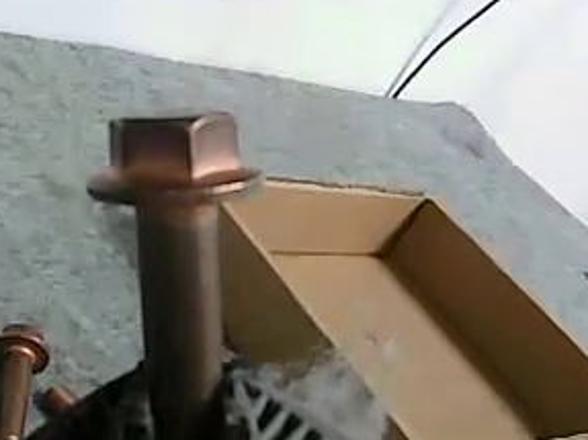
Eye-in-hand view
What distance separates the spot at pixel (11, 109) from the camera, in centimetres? Looks like 43.5 centimetres.
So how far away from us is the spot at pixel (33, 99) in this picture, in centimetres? Somewhere near 45.4 centimetres.
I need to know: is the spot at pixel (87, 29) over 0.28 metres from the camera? yep
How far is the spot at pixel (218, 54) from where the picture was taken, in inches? Approximately 24.0 inches.
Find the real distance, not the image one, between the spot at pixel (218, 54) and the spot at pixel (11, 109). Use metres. It's about 0.203 metres.
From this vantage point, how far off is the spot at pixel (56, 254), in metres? 0.358 metres from the camera.
